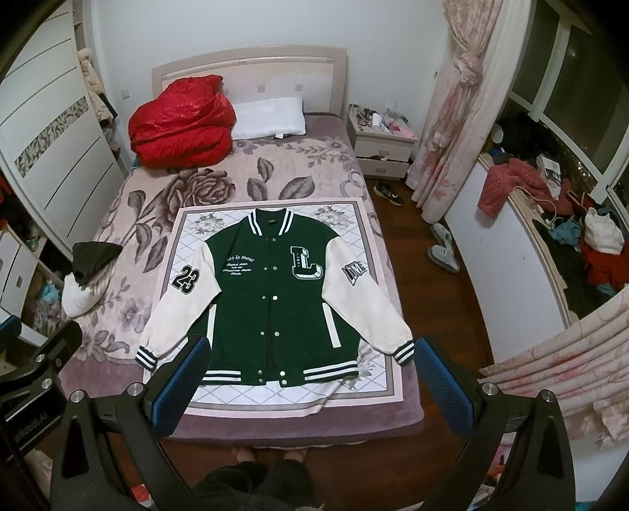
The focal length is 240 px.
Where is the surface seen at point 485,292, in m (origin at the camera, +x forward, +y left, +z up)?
(1.294, -1.106, -0.184)

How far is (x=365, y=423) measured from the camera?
0.628 meters

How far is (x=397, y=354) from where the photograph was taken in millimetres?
727

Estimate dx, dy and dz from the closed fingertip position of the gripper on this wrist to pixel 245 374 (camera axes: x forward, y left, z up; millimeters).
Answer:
(556, 221, -310)

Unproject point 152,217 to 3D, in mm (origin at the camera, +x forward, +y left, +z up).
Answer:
(1019, 837, 242)

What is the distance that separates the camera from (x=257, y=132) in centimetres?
139.6

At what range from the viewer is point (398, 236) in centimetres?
166.9

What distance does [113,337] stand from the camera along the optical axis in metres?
0.688

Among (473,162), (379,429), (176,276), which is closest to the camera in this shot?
(379,429)

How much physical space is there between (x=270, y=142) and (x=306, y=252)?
0.892m

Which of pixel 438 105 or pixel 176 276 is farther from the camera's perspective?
pixel 438 105

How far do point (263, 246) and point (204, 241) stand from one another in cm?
26.9

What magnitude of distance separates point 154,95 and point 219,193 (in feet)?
4.233

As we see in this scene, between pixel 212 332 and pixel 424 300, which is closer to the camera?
pixel 212 332

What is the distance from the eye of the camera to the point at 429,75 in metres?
1.415

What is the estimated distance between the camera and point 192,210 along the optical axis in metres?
1.052

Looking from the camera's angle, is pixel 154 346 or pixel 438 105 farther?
pixel 438 105

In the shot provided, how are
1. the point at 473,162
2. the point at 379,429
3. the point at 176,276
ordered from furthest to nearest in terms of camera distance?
the point at 473,162
the point at 176,276
the point at 379,429

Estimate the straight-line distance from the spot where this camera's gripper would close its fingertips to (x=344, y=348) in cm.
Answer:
66.9

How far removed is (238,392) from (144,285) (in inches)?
23.24

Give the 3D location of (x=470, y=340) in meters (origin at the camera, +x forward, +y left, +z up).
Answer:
(1.275, -0.992, -0.489)

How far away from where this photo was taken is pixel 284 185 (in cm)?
117.7

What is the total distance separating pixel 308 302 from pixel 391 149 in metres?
1.505

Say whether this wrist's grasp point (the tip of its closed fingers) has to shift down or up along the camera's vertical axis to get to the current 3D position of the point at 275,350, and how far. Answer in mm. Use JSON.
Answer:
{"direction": "down", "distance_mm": 236}

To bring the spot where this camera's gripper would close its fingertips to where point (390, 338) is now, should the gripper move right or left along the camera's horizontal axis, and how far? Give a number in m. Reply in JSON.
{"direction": "right", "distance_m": 0.250}

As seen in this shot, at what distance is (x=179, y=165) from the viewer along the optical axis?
118.0 cm

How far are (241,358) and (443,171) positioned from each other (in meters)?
1.637
